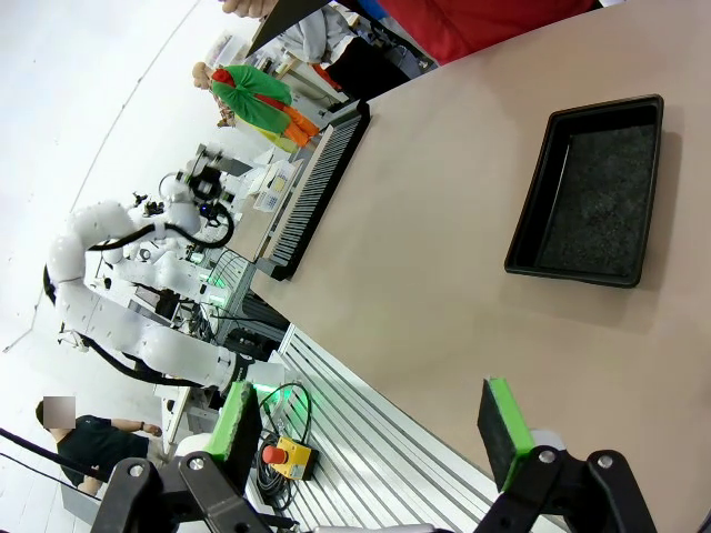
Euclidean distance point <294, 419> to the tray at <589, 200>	83 cm
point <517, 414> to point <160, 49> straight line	599 cm
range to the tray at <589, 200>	32 cm
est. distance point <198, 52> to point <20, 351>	456 cm
